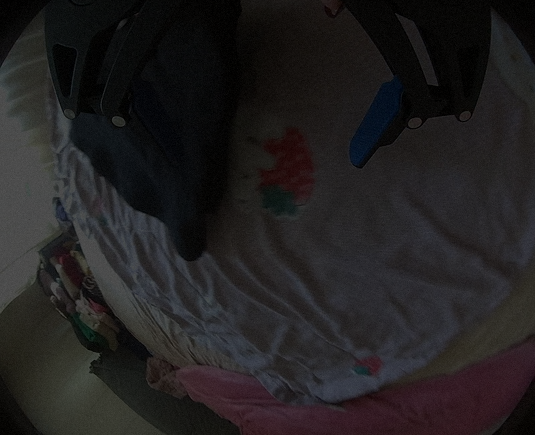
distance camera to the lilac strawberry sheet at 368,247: 15.3 cm
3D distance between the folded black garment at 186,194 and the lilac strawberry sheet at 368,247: 15.4 cm
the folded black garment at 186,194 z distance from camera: 15.8 cm
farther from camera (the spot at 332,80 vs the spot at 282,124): the spot at 282,124
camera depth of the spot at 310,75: 11.3 cm
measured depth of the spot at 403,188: 12.3 cm
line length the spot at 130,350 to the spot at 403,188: 203.2 cm
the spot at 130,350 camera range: 121.6 cm
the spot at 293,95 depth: 12.5 cm
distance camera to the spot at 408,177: 11.9 cm
